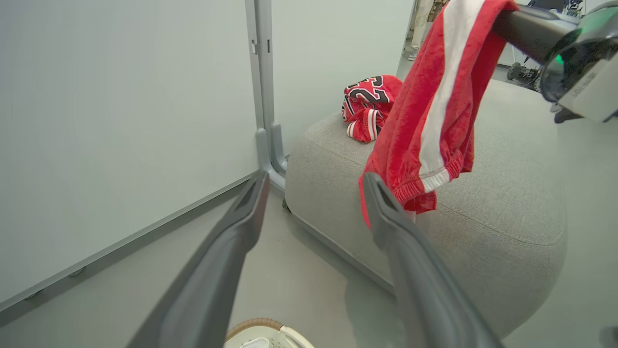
Please tell me the depth of the spot at pixel [551, 25] as seen from the camera. In cm, please. Leave out the unit.
16
Please tell me the depth of the spot at pixel [217, 157] as seen from the camera. In cm, please. Leave out the unit.
71
Please tell me the depth of the spot at pixel [418, 127] as seen from the camera. In cm, please. Leave out the unit.
21
Please tell me the depth of the spot at pixel [566, 29] as seen from the camera. In cm, please. Leave out the unit.
16
